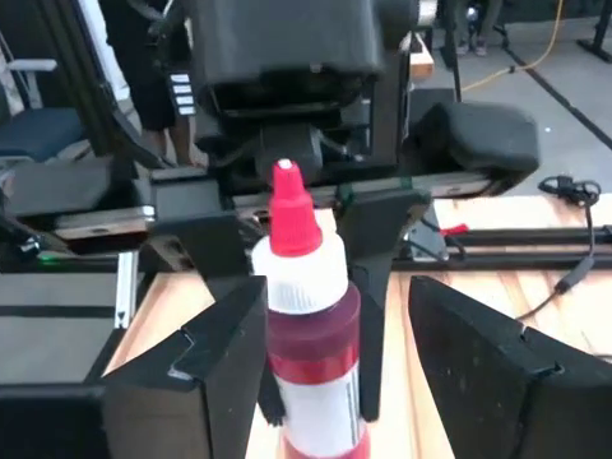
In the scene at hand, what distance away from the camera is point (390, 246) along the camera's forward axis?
0.15 metres

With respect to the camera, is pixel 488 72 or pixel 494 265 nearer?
pixel 494 265

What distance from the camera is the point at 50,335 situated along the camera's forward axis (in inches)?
66.15

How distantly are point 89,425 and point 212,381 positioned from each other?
2.8 centimetres

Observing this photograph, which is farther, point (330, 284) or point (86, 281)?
point (86, 281)

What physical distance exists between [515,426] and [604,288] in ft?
2.00

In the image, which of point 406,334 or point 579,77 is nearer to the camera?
point 406,334

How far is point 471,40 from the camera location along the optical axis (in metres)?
4.15

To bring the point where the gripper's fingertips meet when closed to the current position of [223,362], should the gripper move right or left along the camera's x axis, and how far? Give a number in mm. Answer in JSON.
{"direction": "left", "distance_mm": 24}

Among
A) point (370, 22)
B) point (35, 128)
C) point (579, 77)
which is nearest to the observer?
point (370, 22)

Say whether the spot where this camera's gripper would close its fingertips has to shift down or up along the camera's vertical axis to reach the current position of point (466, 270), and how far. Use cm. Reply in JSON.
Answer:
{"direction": "down", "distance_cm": 4.2}

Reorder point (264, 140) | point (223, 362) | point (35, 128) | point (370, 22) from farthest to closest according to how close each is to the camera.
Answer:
point (35, 128)
point (264, 140)
point (370, 22)
point (223, 362)

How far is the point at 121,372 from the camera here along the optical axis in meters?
0.06

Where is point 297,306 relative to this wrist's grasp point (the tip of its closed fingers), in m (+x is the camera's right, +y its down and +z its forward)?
(-0.013, 0.003, 0.003)

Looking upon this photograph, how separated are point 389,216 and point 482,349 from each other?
0.249 ft

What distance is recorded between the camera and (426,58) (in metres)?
1.45

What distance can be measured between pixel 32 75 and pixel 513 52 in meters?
4.12

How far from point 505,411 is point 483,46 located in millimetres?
4893

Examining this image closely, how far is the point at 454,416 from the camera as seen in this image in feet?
0.27

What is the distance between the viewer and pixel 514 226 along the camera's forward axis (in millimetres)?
659

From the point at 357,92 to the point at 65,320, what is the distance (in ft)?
6.45

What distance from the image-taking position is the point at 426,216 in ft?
2.17

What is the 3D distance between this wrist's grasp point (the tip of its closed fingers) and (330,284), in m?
0.007

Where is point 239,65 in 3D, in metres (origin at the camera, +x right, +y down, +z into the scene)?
(-0.016, -0.040, 0.101)

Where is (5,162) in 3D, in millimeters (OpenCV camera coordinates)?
(-1465, -327, 2004)

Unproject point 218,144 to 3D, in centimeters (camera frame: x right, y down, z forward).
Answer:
(-3.0, -2.9, 14.2)

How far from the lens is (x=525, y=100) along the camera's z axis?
315.9 centimetres
